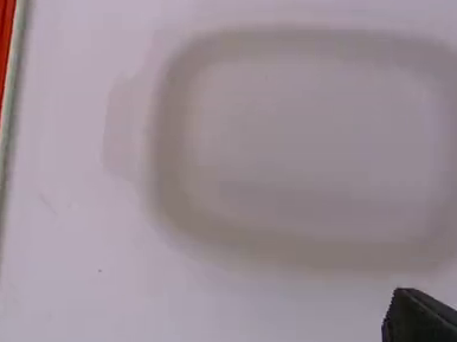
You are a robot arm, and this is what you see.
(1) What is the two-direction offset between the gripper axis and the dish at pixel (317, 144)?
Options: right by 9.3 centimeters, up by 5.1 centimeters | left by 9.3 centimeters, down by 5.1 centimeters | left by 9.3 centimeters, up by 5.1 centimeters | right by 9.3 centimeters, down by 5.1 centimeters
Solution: right by 9.3 centimeters, down by 5.1 centimeters
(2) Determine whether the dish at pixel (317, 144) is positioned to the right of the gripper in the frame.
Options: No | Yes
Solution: Yes
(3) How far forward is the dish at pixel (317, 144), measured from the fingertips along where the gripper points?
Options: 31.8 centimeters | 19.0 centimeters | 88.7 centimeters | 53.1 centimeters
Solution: 19.0 centimeters
